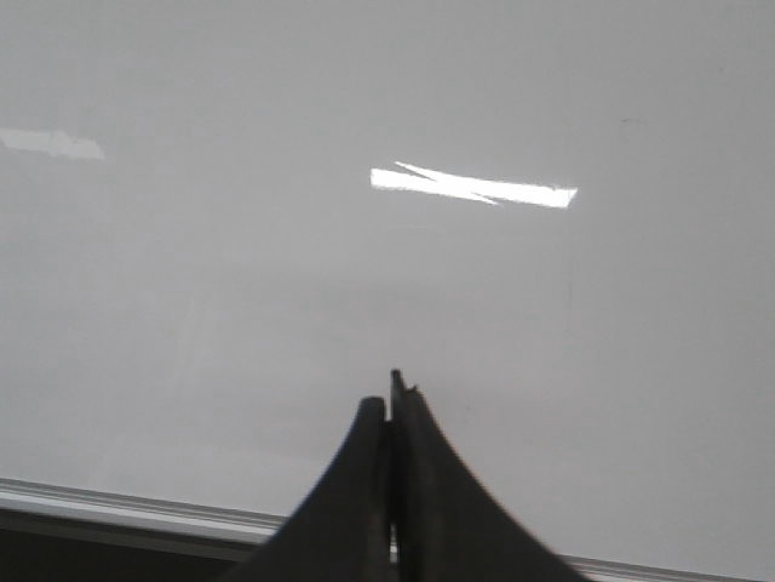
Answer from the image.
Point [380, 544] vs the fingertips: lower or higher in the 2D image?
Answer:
lower
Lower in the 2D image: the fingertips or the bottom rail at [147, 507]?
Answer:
the bottom rail at [147, 507]
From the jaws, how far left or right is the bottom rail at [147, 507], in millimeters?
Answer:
145 mm left
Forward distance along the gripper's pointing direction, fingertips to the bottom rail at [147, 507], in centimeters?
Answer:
approximately 19 cm
